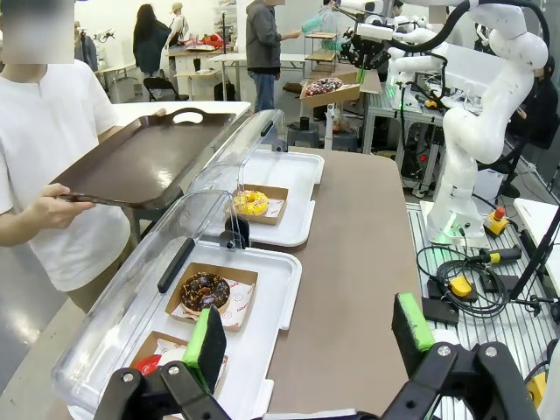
Query: More than 6 meters between the camera and pixel 429,89?
(a) No
(b) Yes
Result: (a) No
Query: More than 1 meter between the camera and pixel 148,27?
(a) No
(b) Yes
Result: (b) Yes
Query: More than 1 meter between the camera and pixel 425,139?
(a) Yes
(b) No
Result: (a) Yes
Query: More than 0.8 meters between the camera and pixel 275,392?
(a) No
(b) Yes
Result: (a) No
Query: More than 0.5 meters between the camera and pixel 319,252?
(a) No
(b) Yes
Result: (b) Yes
Query: More than 3 meters between the camera and pixel 65,325?
(a) No
(b) Yes
Result: (a) No
Query: Depth estimate for pixel 364,61, please.
(a) 0.68 meters
(b) 1.13 meters
Result: (a) 0.68 meters
Query: What's the length of the vector from pixel 275,392 to pixel 65,325?
(a) 1.62 meters
(b) 3.58 meters
(c) 2.41 meters
Result: (a) 1.62 meters
